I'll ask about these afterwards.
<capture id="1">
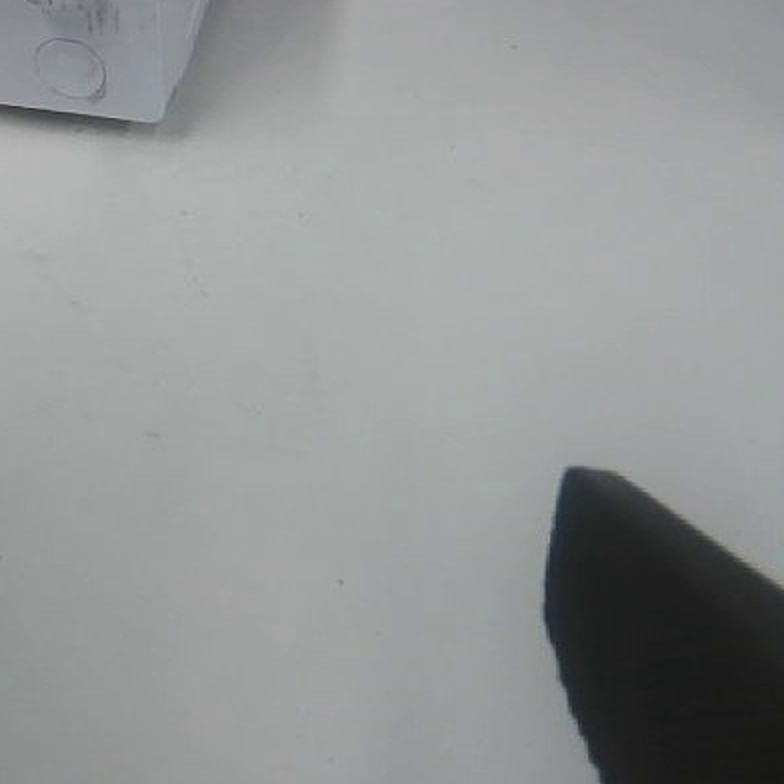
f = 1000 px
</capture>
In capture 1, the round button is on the left.
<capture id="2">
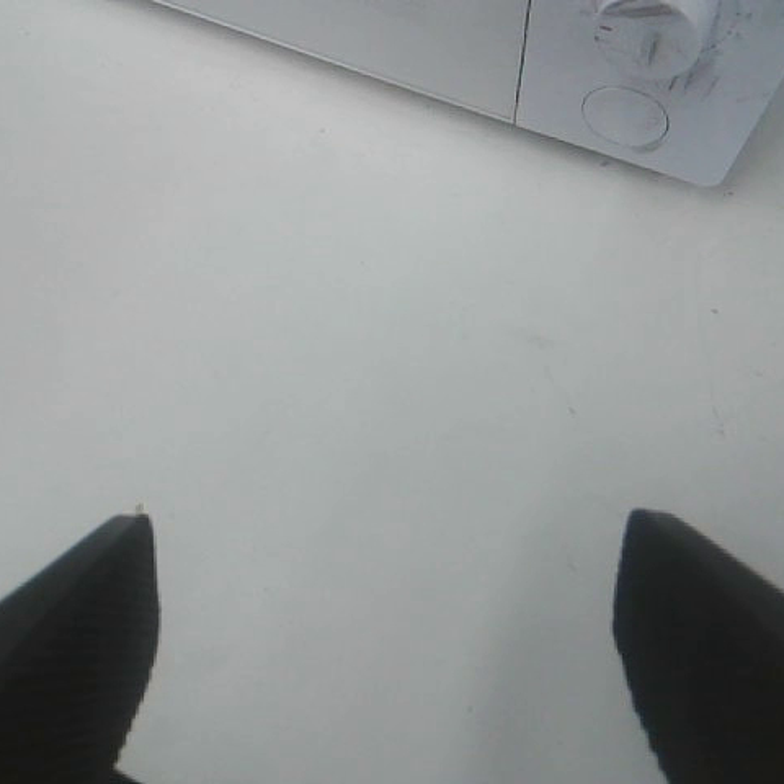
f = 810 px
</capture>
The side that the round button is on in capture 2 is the right.
